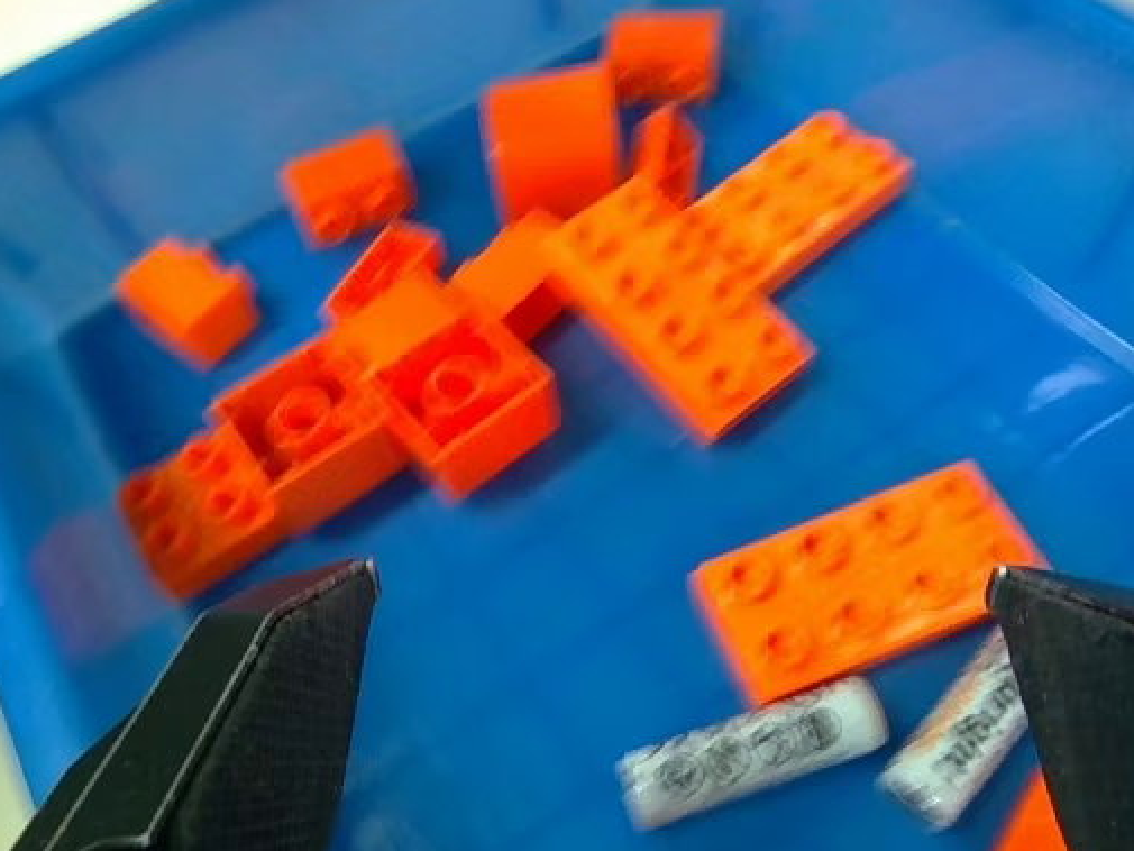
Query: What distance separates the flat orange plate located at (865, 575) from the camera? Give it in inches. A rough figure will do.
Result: ~7 inches
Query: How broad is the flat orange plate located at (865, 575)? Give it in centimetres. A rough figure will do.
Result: ~3 centimetres
